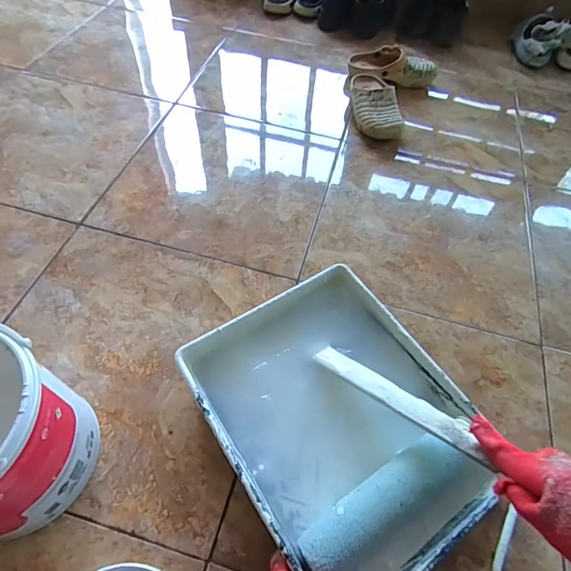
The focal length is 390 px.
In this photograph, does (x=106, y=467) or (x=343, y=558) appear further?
(x=106, y=467)

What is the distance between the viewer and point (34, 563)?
1.409 ft

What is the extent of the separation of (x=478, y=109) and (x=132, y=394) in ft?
3.253

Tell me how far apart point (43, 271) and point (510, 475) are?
693 millimetres

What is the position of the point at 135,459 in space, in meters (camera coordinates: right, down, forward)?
(-0.189, 0.220, 0.491)

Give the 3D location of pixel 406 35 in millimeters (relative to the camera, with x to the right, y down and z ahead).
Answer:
(364, -753, 1173)

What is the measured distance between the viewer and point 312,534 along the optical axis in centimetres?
39.3

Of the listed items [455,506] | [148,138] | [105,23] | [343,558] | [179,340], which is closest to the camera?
[343,558]

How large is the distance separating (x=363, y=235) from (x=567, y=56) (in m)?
0.935

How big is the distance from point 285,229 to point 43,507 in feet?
1.715

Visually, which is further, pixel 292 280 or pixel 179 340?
pixel 292 280

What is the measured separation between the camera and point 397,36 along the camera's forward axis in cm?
116.8

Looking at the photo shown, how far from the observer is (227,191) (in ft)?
2.499

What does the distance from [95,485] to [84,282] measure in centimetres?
31.0

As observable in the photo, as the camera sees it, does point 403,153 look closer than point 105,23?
Yes

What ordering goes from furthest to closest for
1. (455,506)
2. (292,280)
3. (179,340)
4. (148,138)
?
(148,138), (292,280), (179,340), (455,506)

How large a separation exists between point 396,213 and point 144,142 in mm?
550

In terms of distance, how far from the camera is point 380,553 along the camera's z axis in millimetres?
418

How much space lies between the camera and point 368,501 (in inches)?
15.99

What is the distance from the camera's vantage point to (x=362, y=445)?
19.12 inches

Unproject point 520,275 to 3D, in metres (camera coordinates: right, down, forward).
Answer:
(0.418, -0.019, 0.693)

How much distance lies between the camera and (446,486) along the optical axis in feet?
1.526

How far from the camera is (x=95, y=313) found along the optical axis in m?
0.602
